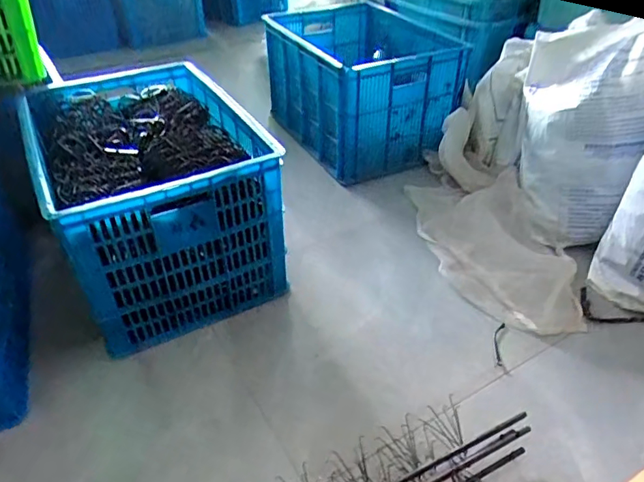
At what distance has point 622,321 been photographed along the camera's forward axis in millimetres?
1188

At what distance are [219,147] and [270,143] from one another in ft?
0.371

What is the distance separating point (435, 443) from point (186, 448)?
457 mm

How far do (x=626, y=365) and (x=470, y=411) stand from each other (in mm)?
417

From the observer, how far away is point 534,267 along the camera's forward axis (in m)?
1.281

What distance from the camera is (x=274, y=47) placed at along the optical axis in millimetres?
2517

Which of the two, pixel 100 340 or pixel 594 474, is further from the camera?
pixel 100 340

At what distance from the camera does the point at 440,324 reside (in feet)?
3.915

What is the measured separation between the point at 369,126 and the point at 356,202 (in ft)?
1.553

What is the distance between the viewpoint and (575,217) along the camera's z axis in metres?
1.432

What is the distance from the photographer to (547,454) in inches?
35.37

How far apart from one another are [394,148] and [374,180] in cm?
40.5

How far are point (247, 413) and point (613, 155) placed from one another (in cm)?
113.2

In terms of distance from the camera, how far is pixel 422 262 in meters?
1.436

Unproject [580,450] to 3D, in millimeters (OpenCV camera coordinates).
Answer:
(464, 376, 909)

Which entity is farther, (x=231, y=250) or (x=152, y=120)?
(x=152, y=120)

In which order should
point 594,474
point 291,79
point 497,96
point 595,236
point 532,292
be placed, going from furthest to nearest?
point 291,79, point 497,96, point 595,236, point 532,292, point 594,474

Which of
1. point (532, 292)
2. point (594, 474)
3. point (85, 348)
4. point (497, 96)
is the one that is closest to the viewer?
point (594, 474)

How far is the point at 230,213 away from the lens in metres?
1.064

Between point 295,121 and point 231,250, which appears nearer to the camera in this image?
point 231,250

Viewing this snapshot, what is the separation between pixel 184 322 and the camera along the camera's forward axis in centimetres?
116.7

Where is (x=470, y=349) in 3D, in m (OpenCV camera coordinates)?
(0.333, 0.244, 1.136)

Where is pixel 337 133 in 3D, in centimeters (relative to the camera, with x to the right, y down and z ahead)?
(7.4, -49.4, 233.1)
